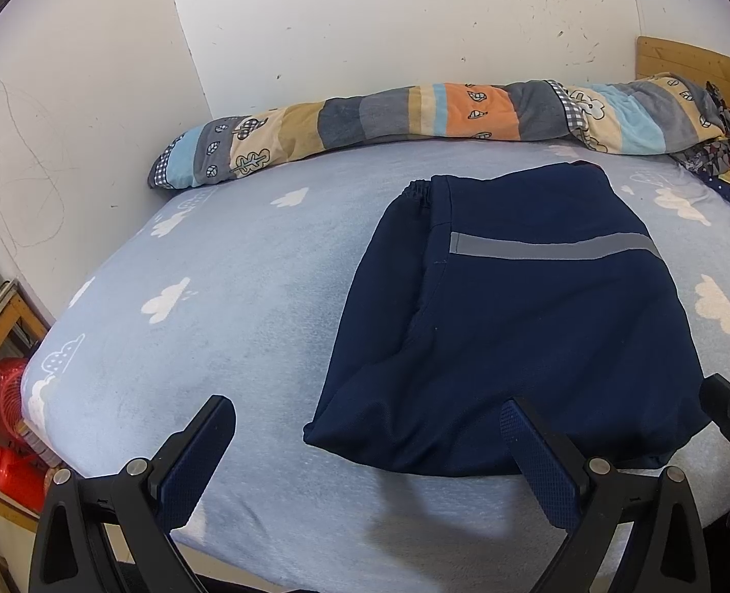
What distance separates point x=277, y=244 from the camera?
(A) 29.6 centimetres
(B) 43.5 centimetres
B
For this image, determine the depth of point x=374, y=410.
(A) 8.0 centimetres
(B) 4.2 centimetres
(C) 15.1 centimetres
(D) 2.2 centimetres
C
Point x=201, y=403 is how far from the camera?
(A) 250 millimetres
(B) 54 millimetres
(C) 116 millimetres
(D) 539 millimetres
A
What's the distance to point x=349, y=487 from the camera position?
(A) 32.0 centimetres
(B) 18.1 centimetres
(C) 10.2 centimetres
B
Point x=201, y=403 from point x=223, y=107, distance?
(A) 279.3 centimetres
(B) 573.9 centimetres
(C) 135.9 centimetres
C
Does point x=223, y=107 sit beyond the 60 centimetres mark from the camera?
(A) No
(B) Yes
B
